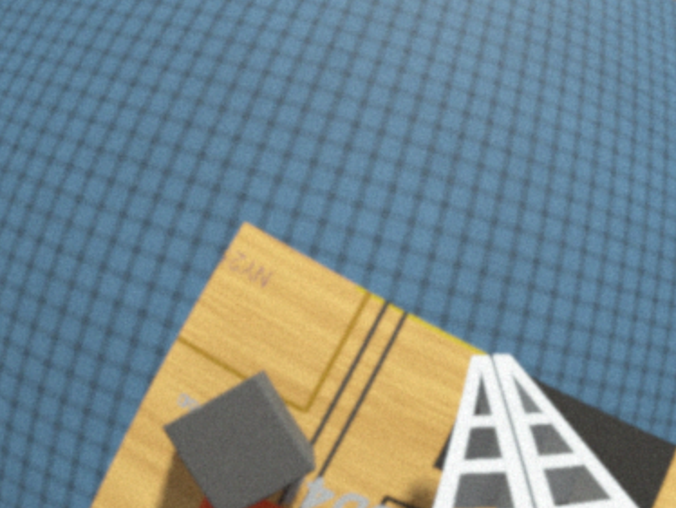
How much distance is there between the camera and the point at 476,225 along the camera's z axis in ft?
0.49

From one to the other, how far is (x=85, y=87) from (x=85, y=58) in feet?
0.04

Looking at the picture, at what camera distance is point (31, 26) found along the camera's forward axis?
151 millimetres

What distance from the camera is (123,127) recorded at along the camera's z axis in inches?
5.75

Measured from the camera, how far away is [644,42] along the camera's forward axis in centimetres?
17.1

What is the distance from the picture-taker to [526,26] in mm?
166

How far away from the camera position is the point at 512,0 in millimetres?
168

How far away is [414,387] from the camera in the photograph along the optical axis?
5.40 inches

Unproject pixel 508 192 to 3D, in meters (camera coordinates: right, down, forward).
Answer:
(0.055, -0.020, 0.151)

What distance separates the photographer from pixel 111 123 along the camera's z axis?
14.6cm

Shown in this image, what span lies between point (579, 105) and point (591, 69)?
0.067 ft

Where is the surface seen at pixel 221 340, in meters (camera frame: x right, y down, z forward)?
(-0.033, 0.025, 0.136)

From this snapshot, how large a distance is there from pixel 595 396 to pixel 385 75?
0.422 feet
